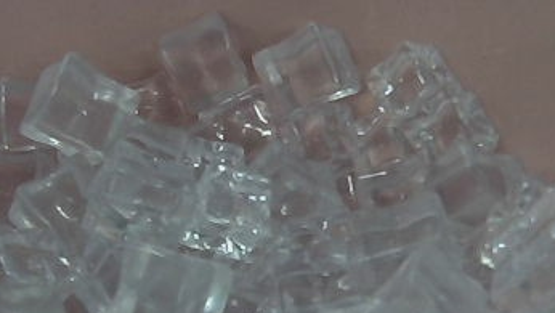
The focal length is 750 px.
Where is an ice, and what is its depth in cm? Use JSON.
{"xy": [79, 109], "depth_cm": 20.8}
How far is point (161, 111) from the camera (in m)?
0.229
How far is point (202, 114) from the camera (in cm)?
22.8
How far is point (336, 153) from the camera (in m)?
0.221
